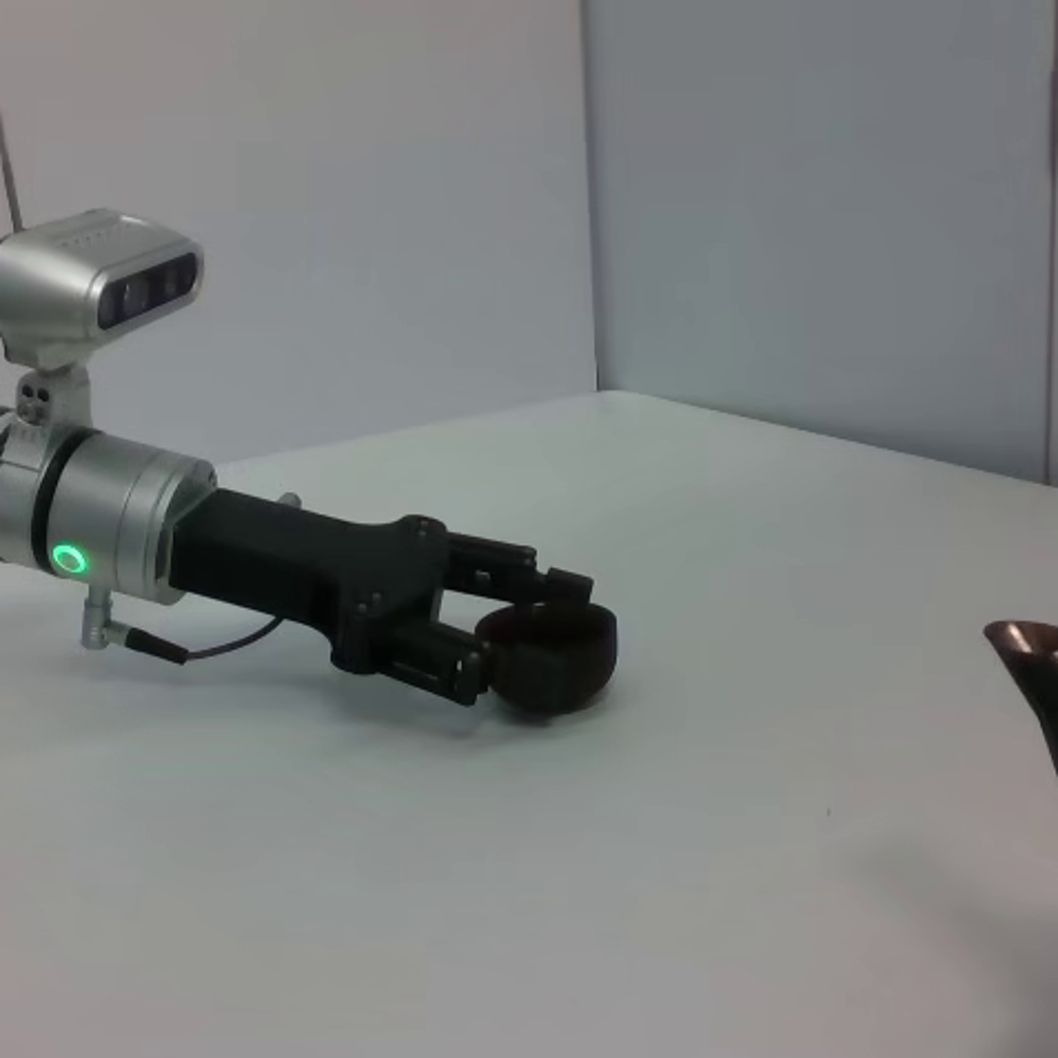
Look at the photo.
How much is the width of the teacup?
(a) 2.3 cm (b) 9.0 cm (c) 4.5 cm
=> c
